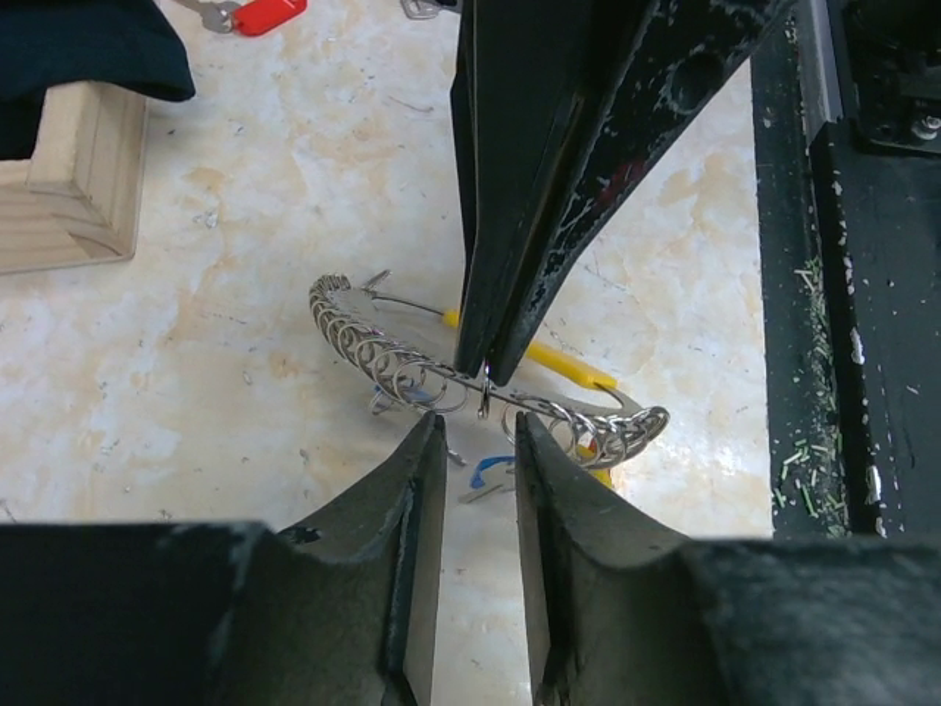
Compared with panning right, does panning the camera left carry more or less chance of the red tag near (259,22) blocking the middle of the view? more
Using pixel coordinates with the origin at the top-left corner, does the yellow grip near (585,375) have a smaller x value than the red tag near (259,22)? no
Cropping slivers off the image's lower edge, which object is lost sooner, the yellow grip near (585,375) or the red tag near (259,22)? the yellow grip
